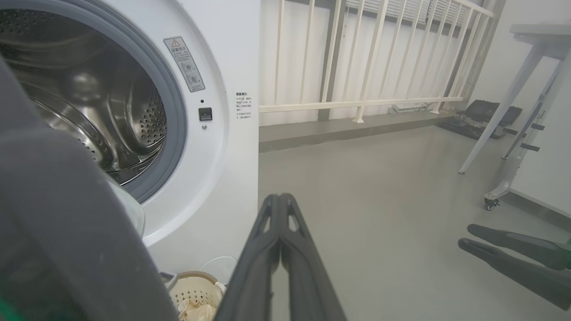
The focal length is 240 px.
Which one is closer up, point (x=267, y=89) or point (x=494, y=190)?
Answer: point (x=494, y=190)
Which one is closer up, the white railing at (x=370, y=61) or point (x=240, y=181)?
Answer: point (x=240, y=181)
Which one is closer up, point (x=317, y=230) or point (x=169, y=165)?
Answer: point (x=169, y=165)
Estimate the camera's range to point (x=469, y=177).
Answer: 1241 millimeters
